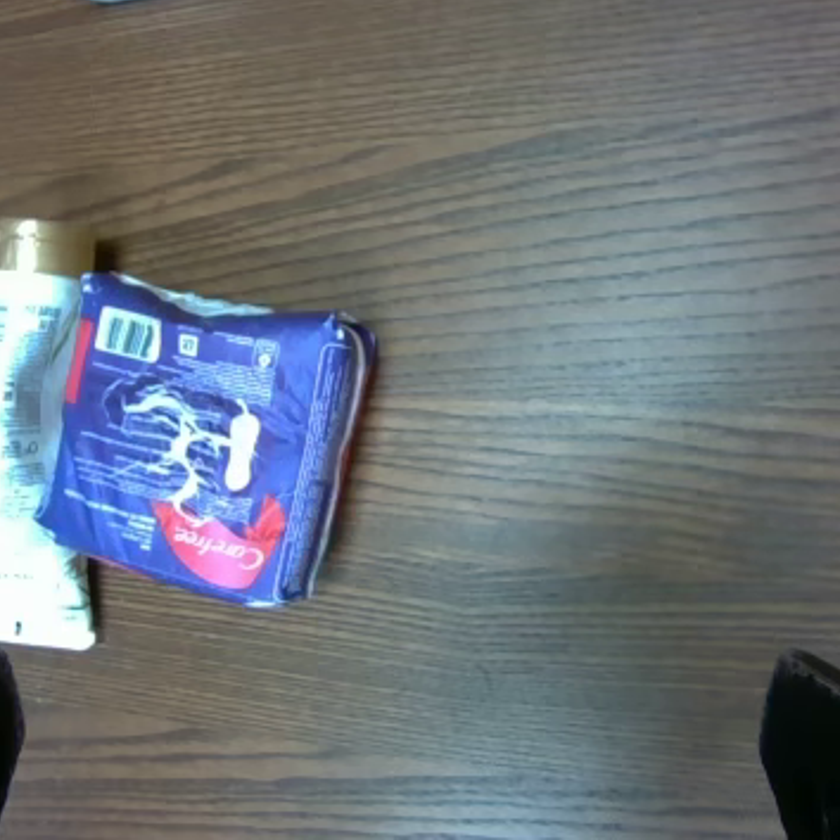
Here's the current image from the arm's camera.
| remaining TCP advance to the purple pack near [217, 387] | 0.224 meters |
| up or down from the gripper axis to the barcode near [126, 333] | down |
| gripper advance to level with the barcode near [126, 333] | 0.246 meters |
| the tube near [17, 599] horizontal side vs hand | left |
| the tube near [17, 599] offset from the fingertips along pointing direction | 0.233 meters |
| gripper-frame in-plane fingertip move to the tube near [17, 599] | left by 0.184 meters, down by 0.172 meters |
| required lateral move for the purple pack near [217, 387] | left |
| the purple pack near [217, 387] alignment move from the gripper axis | left by 0.072 meters, down by 0.054 meters |
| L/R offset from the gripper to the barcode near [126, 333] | left by 0.115 meters |
